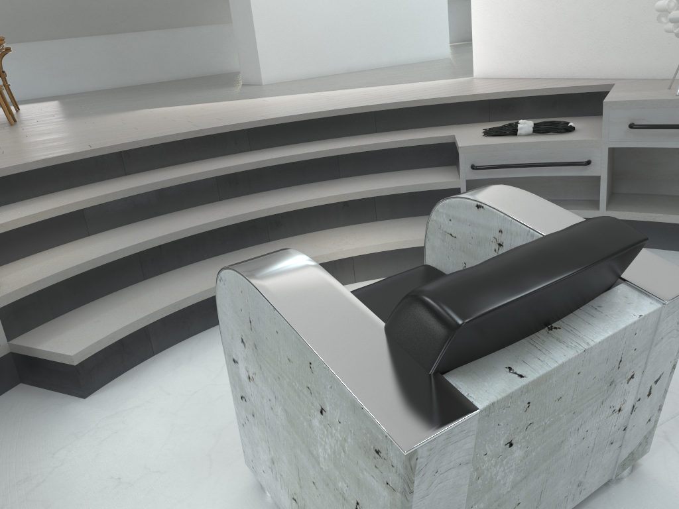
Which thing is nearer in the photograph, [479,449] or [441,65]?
[479,449]

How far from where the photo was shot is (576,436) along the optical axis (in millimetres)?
1176

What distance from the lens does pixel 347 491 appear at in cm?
104

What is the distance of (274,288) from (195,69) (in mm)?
10887

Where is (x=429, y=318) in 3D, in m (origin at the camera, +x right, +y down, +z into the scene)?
(0.14, 0.13, 0.92)

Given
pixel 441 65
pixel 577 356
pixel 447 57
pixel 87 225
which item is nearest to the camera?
pixel 577 356

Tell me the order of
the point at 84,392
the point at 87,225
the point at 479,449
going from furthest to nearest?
the point at 87,225 → the point at 84,392 → the point at 479,449

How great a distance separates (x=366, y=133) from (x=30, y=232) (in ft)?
6.37

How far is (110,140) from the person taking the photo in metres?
3.31

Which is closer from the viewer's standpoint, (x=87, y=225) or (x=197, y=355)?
(x=197, y=355)

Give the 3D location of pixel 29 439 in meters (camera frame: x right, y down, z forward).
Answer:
(-0.99, 0.64, 1.87)

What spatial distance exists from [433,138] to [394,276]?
1.78m

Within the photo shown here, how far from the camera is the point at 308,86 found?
5620 millimetres

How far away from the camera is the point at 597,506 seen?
1.37 m

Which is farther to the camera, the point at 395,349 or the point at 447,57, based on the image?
the point at 447,57

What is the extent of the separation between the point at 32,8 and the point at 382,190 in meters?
8.65

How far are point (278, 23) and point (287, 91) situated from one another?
5.34 feet

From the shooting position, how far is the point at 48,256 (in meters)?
2.52

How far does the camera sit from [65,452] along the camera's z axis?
1780 mm

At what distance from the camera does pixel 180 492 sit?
5.13 feet

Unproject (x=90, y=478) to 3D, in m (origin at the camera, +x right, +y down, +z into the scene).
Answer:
(-0.70, 0.68, 1.66)

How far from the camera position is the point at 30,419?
1.98 m

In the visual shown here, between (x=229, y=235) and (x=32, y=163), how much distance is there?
102 cm
